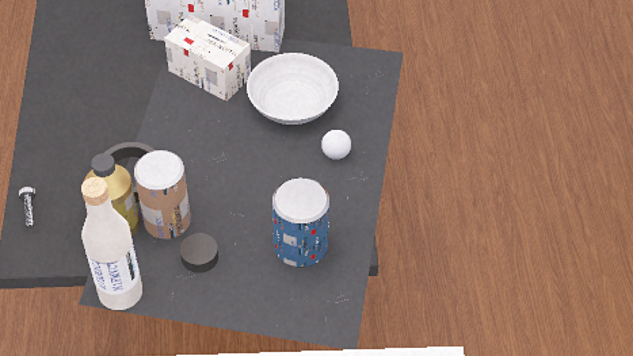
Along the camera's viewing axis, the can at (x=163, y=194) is 4.4 feet out.
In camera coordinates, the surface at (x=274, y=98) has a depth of 5.2 feet.
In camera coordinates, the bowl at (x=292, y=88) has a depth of 5.2 feet.
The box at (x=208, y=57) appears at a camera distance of 5.1 feet.
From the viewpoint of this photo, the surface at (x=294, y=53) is 5.2 feet away.
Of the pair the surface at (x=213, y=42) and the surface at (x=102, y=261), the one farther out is the surface at (x=213, y=42).
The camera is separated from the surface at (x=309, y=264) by 4.6 feet.
